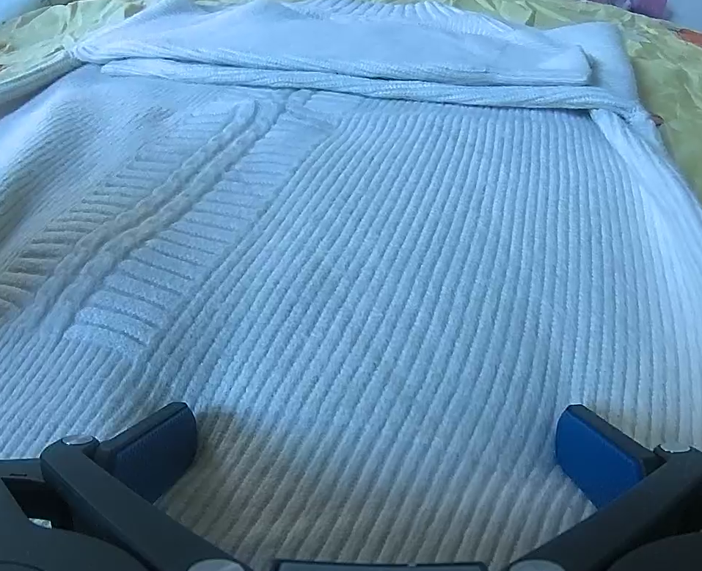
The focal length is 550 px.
(1) If you measured from the camera, would the spot at 480,550 or the spot at 25,155 be closer?
Solution: spot at 480,550
(2) If I'm looking through this camera, how far away is the spot at 551,138 (millimeters)? Digits only.
Solution: 267
(3) What's the distance to the spot at 485,545 from the camera position (millimeters)? Digits only.
Solution: 115
(4) the spot at 430,478 or the spot at 670,539 nearer to camera
Solution: spot at 670,539
(5) Guess how far the spot at 267,177 is from the lens. Answer in millimeters. Digits only.
Solution: 238
